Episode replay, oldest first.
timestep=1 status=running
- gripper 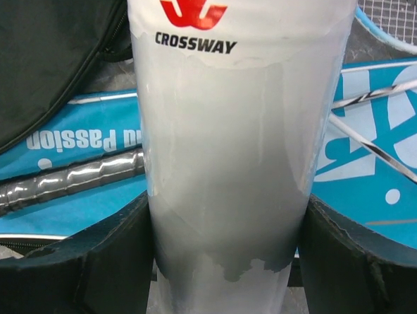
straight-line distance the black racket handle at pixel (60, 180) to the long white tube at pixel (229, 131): 19.8 cm
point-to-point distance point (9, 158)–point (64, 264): 22.7 cm
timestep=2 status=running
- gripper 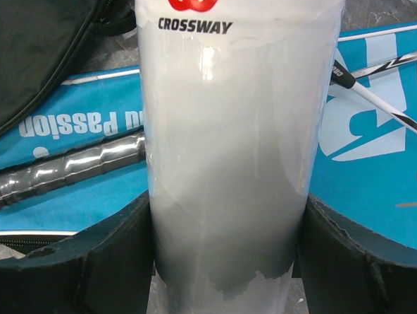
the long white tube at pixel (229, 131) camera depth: 8.0 cm
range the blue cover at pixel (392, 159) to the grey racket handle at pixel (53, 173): 26.9 cm
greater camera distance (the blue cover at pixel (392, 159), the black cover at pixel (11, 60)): the blue cover
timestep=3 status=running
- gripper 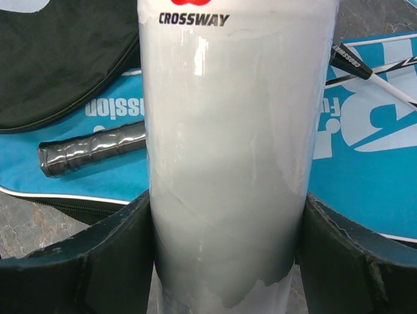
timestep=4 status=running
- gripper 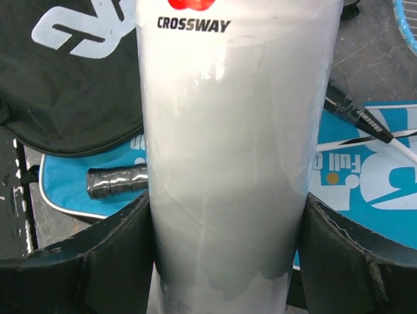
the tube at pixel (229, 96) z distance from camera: 8.0 cm
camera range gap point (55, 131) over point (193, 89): 21.2 cm
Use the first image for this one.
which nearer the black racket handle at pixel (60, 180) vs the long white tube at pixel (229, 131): the long white tube
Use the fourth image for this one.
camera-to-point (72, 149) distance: 29.1 cm
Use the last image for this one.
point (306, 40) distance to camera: 7.7 cm
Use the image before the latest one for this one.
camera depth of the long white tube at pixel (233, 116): 8.5 cm
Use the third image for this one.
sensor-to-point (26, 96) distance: 25.4 cm
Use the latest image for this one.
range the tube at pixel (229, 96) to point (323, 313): 7.6 cm
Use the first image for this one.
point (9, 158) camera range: 25.0 cm
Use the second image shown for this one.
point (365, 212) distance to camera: 25.5 cm
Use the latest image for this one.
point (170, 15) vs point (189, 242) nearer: point (170, 15)
